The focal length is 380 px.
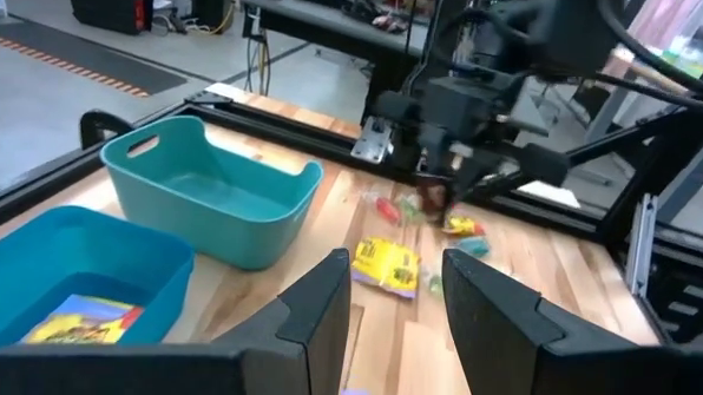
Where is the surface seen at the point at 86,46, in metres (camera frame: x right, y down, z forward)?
(-2.063, -1.178, 3.016)

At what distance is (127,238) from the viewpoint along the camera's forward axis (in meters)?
0.33

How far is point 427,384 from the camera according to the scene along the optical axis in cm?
33.5

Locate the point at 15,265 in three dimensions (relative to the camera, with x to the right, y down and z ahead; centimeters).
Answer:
(-25.5, 5.2, 29.5)

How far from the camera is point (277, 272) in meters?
0.40

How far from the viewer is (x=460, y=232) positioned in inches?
21.09

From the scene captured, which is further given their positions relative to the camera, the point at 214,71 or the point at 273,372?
the point at 214,71

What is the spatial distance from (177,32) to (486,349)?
4.44 metres

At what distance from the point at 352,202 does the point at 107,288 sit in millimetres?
307

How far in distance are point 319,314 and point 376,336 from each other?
319mm

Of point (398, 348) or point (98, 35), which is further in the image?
point (98, 35)

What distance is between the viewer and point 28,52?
2700mm

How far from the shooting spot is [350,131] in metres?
0.73

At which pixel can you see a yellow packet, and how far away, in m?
(383, 265), 0.440 m

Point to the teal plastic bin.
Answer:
(208, 203)

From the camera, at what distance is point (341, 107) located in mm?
3115

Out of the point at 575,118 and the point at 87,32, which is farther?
the point at 575,118

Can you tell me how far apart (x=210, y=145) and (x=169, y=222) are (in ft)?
0.47

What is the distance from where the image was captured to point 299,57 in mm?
4028
